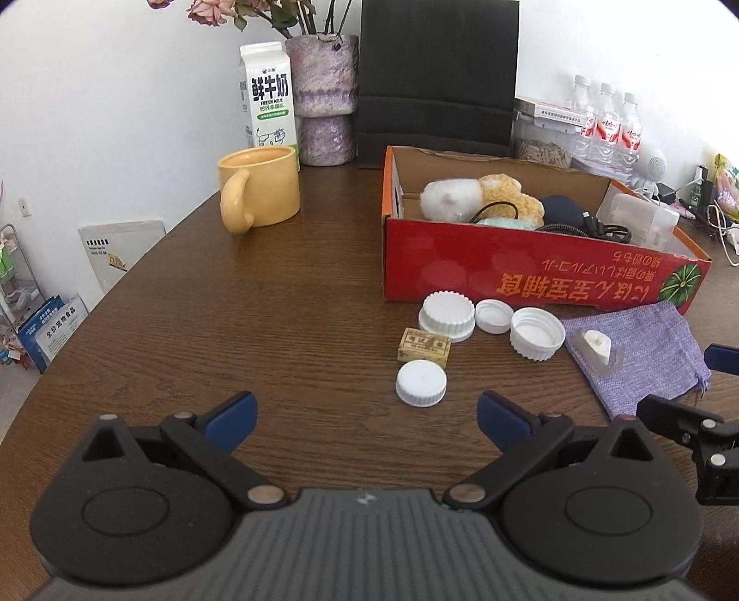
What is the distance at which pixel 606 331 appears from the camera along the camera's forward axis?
0.233 meters

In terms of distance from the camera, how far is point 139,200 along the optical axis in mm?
767

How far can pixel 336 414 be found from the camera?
0.189m

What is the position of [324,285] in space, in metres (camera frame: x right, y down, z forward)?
(-0.036, -0.020, 0.288)

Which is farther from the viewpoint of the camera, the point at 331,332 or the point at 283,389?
the point at 331,332

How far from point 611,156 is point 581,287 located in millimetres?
511

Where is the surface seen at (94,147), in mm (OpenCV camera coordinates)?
(-777, -460, 668)

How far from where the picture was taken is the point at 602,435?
0.073m

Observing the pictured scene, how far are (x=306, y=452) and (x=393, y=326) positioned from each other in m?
0.112

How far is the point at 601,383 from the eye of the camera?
0.625ft

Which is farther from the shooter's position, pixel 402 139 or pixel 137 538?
pixel 402 139

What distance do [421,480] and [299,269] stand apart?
8.40 inches

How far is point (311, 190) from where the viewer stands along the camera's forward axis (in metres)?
0.473

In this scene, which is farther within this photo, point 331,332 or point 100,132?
point 100,132

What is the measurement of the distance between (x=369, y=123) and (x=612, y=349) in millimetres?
489

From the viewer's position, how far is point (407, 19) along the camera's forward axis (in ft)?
1.305

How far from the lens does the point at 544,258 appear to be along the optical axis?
0.226 m

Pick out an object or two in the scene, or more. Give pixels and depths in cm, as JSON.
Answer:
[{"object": "yellow mug", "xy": [261, 190], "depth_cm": 35.0}, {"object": "brown wooden table", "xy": [240, 324], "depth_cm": 25.0}, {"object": "milk carton", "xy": [268, 100], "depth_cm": 45.1}]
